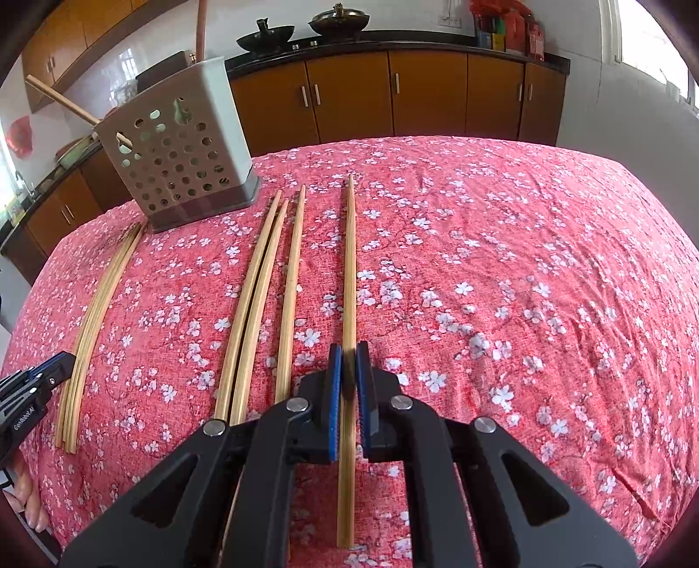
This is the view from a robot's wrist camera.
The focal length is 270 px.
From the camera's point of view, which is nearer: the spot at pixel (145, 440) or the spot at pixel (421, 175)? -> spot at pixel (145, 440)
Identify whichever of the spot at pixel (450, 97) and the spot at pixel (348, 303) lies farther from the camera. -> spot at pixel (450, 97)
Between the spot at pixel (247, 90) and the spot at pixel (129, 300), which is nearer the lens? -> spot at pixel (129, 300)
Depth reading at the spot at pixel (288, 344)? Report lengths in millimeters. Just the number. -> 132
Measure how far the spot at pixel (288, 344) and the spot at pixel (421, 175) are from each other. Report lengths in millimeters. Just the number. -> 195
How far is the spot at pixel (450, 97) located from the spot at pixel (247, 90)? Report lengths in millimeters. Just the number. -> 980
